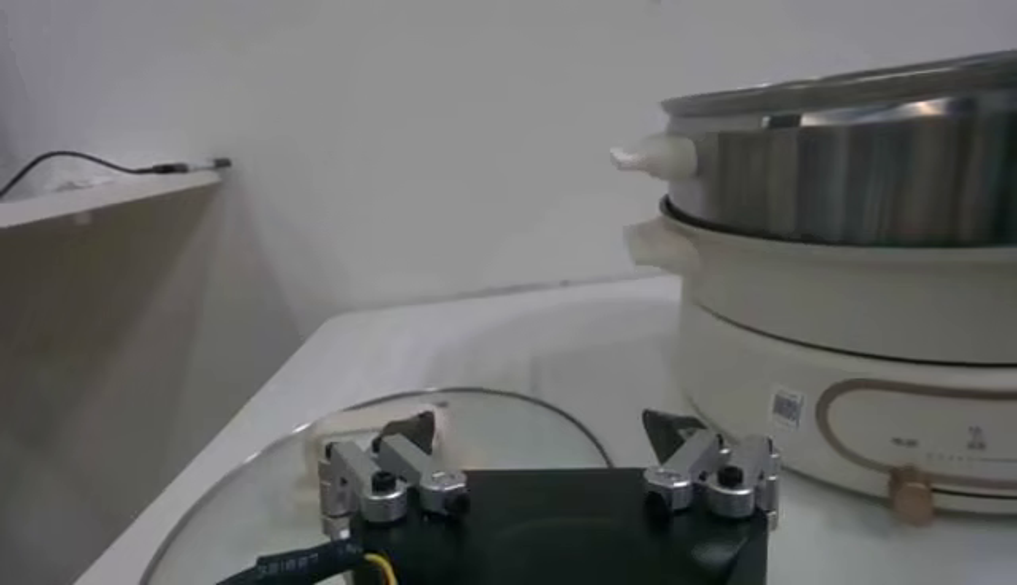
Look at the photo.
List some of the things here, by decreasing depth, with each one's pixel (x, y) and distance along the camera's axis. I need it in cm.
- white shelf: [58, 204], 44.0 cm
- glass lid: [269, 503], 34.4 cm
- white electric cooker: [844, 248], 23.8 cm
- stainless steel steamer pot: [922, 154], 21.3 cm
- glass lid: [992, 72], 19.4 cm

